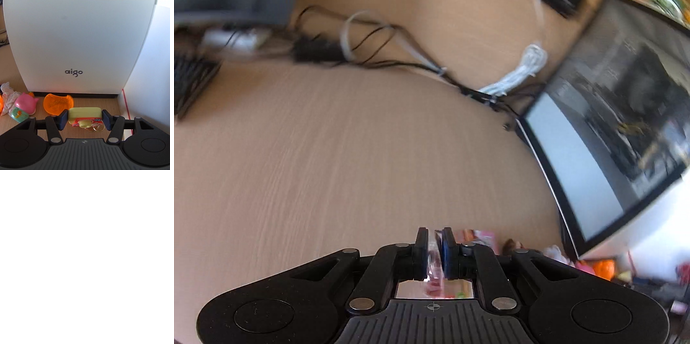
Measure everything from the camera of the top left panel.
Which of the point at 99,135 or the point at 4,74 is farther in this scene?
the point at 4,74

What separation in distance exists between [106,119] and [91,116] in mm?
21

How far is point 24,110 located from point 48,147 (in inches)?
6.03

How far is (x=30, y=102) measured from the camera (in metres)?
0.177

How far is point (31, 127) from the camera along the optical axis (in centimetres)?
6.4

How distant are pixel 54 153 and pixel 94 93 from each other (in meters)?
0.191

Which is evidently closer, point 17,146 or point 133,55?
point 17,146

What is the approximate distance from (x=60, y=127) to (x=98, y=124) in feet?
0.189

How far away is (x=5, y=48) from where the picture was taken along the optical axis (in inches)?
14.91

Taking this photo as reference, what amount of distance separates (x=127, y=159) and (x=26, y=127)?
0.083 m

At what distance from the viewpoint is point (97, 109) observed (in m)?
0.119

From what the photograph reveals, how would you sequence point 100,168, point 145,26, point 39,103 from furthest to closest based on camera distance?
point 39,103 > point 145,26 > point 100,168

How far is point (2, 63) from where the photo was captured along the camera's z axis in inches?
11.55

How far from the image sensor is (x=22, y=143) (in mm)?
43

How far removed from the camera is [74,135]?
17.1 centimetres

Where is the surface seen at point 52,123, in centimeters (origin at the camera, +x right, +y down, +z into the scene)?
(-2.8, 3.3, 7.5)

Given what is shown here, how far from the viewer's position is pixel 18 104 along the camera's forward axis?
0.527 feet

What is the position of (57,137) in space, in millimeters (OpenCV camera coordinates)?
(-19, 35, 56)

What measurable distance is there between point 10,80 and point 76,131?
25.4 cm

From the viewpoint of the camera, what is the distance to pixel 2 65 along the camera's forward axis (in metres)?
0.283

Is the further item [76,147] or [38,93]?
[38,93]

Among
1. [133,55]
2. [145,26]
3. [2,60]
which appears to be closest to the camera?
[145,26]

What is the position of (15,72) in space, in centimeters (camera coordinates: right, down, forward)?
(-23.5, -4.2, 26.4)
